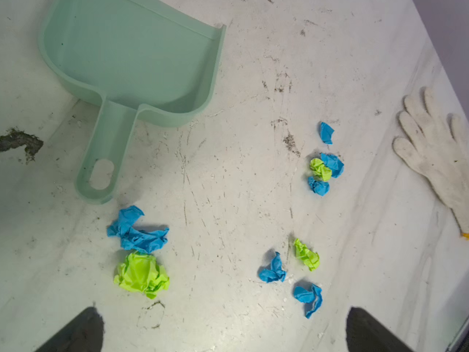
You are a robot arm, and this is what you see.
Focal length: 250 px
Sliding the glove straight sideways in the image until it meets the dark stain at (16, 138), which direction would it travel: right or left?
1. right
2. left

2

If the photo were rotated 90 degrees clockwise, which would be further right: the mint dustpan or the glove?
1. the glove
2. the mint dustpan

2

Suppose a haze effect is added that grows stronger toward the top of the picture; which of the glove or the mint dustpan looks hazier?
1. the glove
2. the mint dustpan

2

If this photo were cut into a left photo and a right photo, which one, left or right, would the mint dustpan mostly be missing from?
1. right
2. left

1

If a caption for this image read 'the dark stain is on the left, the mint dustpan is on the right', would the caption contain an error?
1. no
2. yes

1

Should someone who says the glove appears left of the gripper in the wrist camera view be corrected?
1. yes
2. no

1

